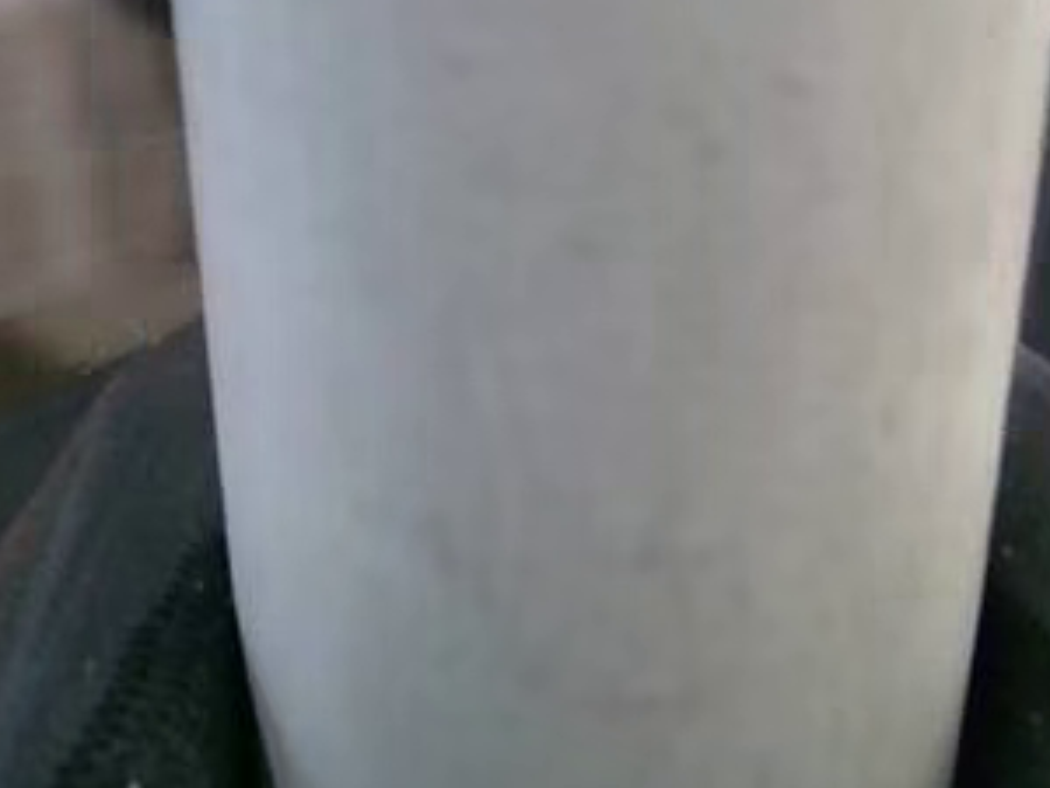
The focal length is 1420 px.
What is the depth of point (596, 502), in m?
0.05
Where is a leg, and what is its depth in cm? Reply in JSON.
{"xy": [621, 173], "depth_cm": 5.1}
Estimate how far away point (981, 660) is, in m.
0.06
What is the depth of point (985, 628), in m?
0.06
